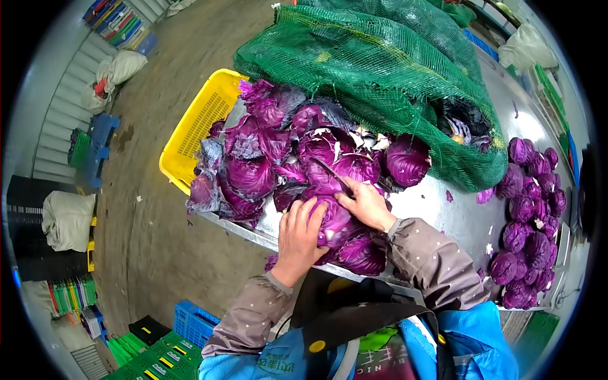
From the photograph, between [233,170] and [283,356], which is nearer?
[283,356]

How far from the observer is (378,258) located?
0.413 metres

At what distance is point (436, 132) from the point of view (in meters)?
0.292

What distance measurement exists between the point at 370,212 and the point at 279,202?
213mm

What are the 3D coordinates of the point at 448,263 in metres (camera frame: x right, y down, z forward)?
(0.232, 0.106, 0.218)

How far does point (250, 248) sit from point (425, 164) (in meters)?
1.199

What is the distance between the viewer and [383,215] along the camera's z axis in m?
0.308

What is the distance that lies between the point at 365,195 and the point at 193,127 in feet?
3.027

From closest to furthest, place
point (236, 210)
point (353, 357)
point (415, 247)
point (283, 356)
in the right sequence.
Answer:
point (353, 357)
point (283, 356)
point (415, 247)
point (236, 210)

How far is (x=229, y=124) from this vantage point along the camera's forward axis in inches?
19.80

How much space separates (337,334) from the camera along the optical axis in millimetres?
204

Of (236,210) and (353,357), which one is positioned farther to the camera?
(236,210)

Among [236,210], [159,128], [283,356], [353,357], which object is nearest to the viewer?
[353,357]

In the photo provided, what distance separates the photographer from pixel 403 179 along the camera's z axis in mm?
420

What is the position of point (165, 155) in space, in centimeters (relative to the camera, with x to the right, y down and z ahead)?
(-64.9, -19.3, 78.0)

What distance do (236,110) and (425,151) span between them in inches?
20.44

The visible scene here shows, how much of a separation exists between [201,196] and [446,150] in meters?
0.626

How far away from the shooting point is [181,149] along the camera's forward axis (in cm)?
86.6

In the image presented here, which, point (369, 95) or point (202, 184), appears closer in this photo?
point (369, 95)

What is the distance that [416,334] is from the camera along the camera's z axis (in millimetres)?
166

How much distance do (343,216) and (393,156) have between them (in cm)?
21.9

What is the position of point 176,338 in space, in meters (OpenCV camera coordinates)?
(-1.066, 1.264, 1.094)

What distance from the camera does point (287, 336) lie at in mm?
255
